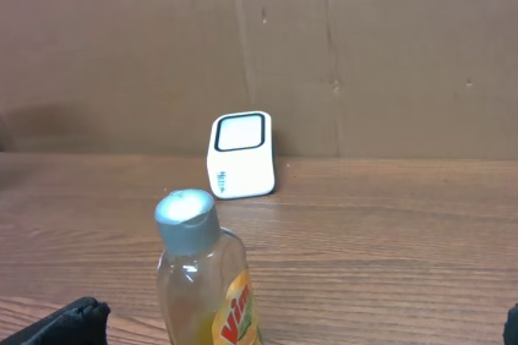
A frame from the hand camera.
In camera coordinates, the bottle near (x=203, y=284) has a depth of 21.2 centimeters.
With respect to the fingers, the bottle near (x=203, y=284) is located on the left.
